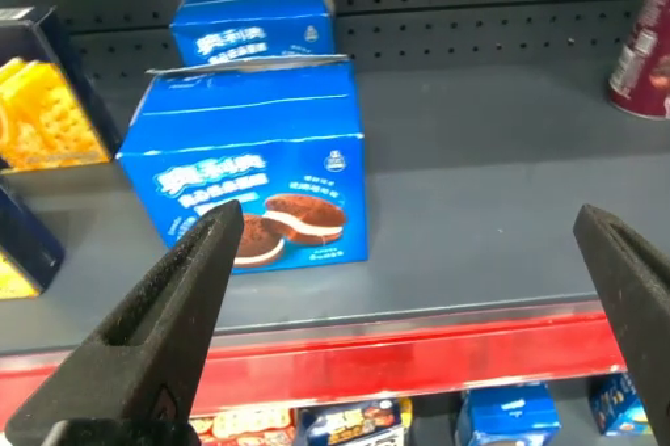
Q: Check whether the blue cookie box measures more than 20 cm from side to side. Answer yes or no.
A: no
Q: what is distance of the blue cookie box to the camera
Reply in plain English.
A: The distance between the lens and the blue cookie box is 19.0 cm.
